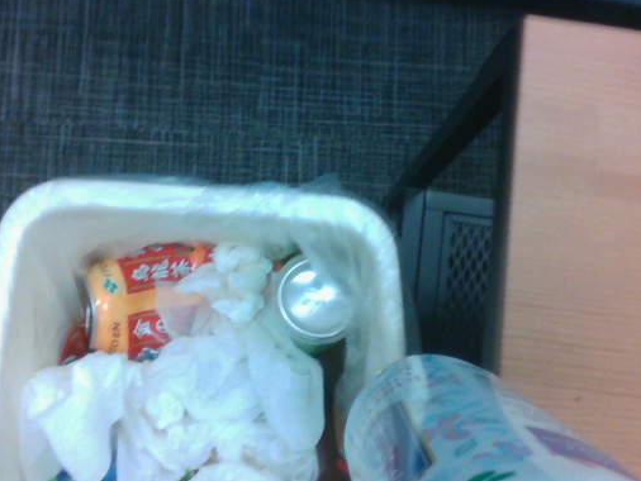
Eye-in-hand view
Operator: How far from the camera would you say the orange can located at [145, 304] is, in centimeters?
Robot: about 52.9 centimeters
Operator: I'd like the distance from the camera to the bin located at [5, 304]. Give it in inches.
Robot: about 16.4 inches
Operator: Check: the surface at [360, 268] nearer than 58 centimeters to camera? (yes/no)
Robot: yes
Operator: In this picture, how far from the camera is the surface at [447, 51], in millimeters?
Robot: about 860 millimeters
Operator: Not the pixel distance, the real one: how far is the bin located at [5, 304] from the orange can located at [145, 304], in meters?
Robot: about 0.124 meters
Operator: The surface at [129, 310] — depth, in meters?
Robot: about 0.522 meters
